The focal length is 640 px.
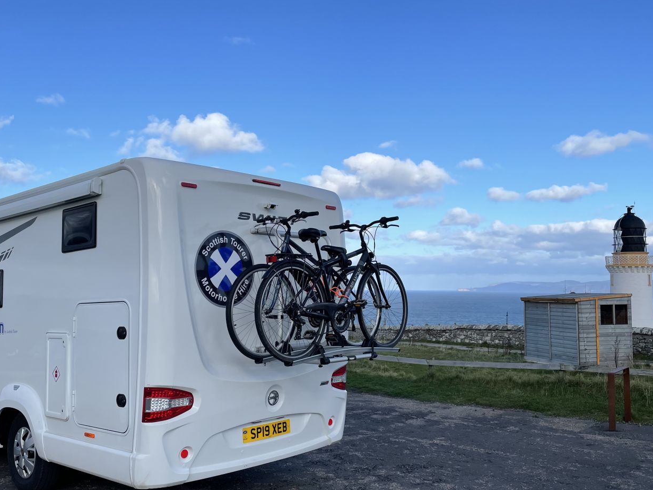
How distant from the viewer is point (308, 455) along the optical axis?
711 centimetres

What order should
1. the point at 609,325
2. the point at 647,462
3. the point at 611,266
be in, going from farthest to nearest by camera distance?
1. the point at 611,266
2. the point at 609,325
3. the point at 647,462

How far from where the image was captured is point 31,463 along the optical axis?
5.55m

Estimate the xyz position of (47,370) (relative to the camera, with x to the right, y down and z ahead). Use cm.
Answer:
(-236, 106, 530)

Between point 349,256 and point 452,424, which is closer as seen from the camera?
point 349,256

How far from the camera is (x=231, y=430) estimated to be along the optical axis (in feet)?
16.1

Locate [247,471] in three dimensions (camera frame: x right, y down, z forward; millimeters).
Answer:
(-802, 2291, 6451)

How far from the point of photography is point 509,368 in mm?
13470

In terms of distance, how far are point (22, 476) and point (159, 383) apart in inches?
86.9

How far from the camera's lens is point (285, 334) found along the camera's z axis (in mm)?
5316

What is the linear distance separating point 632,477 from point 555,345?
426 inches

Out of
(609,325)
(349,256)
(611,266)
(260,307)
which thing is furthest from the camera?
(611,266)

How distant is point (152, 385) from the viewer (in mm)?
4433

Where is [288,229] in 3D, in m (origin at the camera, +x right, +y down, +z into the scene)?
(-0.32, -0.13, 5.34)

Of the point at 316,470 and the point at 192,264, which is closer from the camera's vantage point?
the point at 192,264

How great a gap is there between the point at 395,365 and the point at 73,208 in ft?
34.9

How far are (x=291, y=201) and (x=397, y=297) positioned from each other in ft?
4.46

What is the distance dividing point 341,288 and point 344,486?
6.27 ft

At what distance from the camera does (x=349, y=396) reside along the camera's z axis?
11.3 metres

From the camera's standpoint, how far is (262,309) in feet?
16.2

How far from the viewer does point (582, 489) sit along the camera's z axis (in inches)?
234

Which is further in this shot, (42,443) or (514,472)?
(514,472)

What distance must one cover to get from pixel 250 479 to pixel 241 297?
88.0 inches
